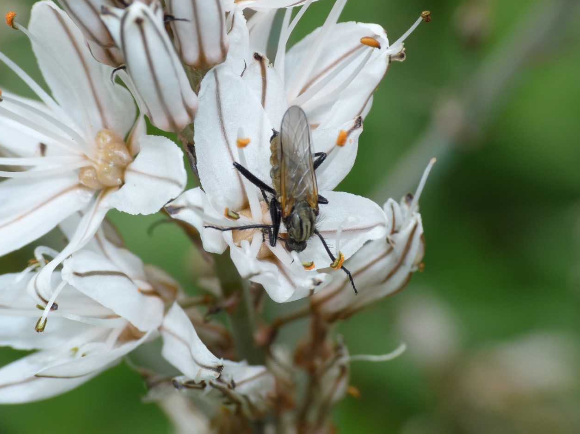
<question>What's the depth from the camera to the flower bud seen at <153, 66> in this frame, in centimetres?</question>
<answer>7.9</answer>
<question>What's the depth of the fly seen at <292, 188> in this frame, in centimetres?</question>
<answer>8.5</answer>
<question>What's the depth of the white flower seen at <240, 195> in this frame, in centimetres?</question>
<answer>8.7</answer>
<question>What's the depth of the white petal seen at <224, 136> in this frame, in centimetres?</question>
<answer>8.4</answer>
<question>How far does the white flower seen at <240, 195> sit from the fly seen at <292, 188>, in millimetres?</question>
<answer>5</answer>
